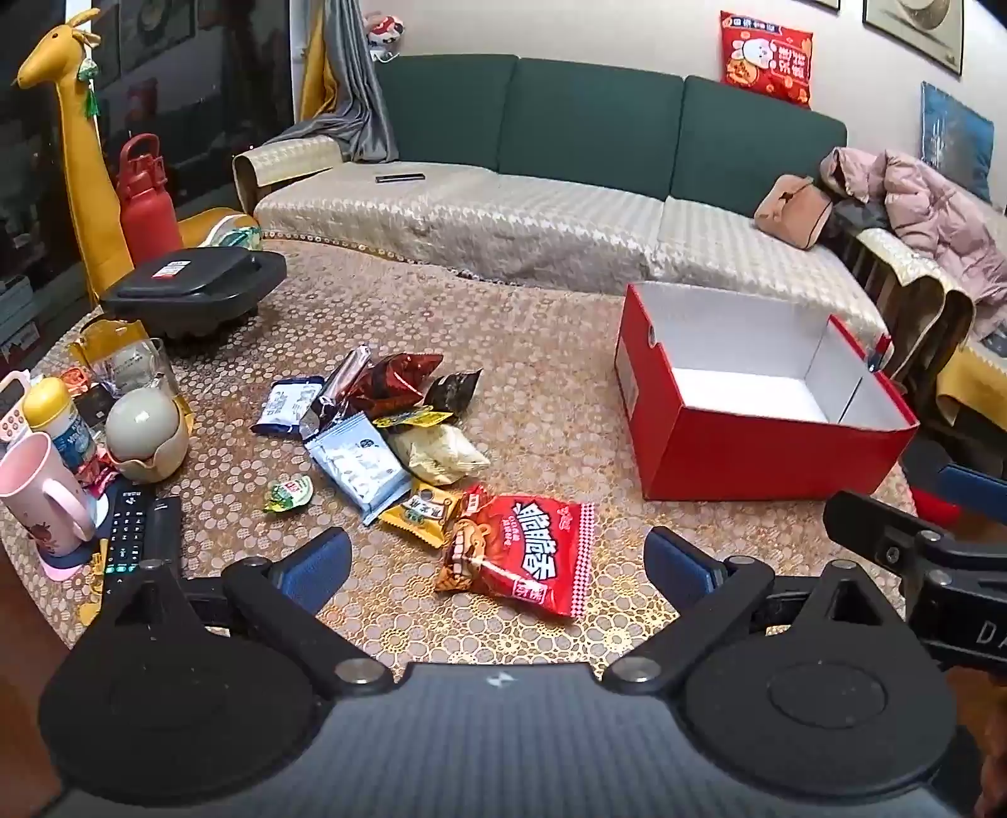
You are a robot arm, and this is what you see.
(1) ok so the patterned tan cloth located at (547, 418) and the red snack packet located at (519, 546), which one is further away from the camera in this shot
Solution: patterned tan cloth
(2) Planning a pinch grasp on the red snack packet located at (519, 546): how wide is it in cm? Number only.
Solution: 10.4
